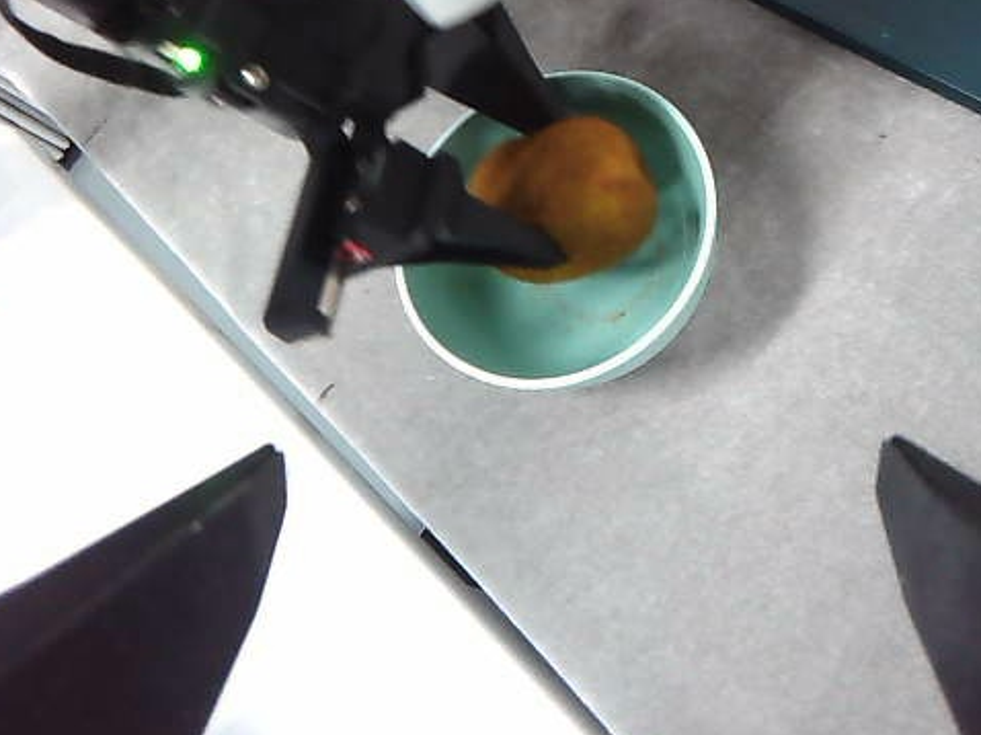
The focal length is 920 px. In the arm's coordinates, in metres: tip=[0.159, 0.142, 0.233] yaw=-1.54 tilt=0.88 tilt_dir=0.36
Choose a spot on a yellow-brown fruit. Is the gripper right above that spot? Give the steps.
Yellow-brown fruit: pixel (577, 200)
Going straight down, the gripper lands at: (813, 605)
Gap right in the image: about -0.053 m
Gap up in the image: about 0.118 m
Image right, in the arm's axes = (cos(yaw), sin(yaw)) = (cos(-1.54), sin(-1.54)) = (0.031, -1.000)
Image up, in the arm's axes = (-sin(yaw), cos(yaw)) = (1.000, 0.031)
Move = gap right * image right + gap up * image up = -0.053 * (0.031, -1.000) + 0.118 * (1.000, 0.031) = (0.116, 0.057) m
New position = tip + move = (0.159, 0.142) + (0.116, 0.057) = (0.275, 0.199) m
Distance to move = sqrt(0.116^2 + 0.057^2) = 0.129 m
Lined up (within 0.02 m)? 0.129 >= 0.02, so no
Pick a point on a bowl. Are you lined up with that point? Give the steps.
Bowl: pixel (674, 308)
Going straight down, the gripper lands at: (813, 605)
Gap right in the image: about -0.026 m
Gap up in the image: about 0.082 m
Image right, in the arm's axes = (cos(yaw), sin(yaw)) = (cos(-1.54), sin(-1.54)) = (0.031, -1.000)
Image up, in the arm's axes = (-sin(yaw), cos(yaw)) = (1.000, 0.031)
Move = gap right * image right + gap up * image up = -0.026 * (0.031, -1.000) + 0.082 * (1.000, 0.031) = (0.081, 0.029) m
New position = tip + move = (0.159, 0.142) + (0.081, 0.029) = (0.240, 0.171) m
Distance to move = sqrt(0.081^2 + 0.029^2) = 0.086 m
Lined up (within 0.02 m)? 0.086 >= 0.02, so no
